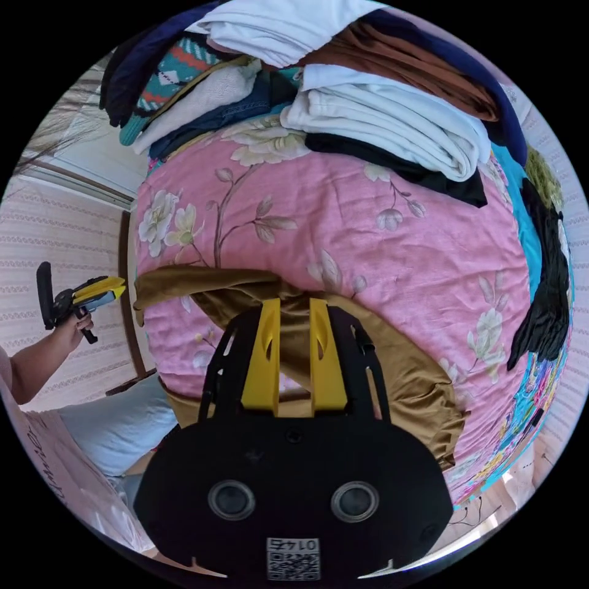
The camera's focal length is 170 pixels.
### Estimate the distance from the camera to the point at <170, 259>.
It's roughly 224 mm from the lens.

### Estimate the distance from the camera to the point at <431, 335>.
It's roughly 185 mm from the lens.

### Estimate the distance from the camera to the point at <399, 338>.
It's roughly 190 mm from the lens.

